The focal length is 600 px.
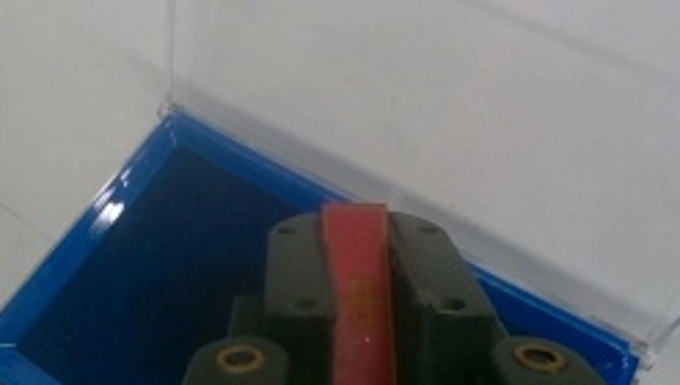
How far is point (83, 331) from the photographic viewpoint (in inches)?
5.37

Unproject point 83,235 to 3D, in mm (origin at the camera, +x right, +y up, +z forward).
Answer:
(-65, -11, 147)

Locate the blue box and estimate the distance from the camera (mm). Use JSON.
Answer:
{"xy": [130, 273], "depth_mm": 144}

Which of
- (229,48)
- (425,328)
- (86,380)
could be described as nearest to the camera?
(425,328)

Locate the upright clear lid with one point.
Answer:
(527,78)

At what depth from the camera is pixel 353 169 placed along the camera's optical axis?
177 mm

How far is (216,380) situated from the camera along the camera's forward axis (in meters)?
0.065

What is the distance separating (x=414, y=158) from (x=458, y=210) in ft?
0.068

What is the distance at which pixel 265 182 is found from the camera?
0.512 feet

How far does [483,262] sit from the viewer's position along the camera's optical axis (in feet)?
0.537

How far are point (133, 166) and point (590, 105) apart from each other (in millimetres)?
136

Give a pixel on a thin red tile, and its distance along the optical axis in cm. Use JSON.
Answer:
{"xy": [359, 314], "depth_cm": 9.3}

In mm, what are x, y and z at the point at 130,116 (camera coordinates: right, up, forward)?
(-66, 24, 186)

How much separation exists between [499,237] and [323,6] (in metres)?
0.099

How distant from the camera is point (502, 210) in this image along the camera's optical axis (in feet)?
0.562

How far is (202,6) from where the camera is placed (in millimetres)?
209

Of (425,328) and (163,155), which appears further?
(163,155)

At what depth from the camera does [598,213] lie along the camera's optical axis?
0.172m

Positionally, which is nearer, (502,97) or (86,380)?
(86,380)

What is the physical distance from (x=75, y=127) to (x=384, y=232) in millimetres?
124
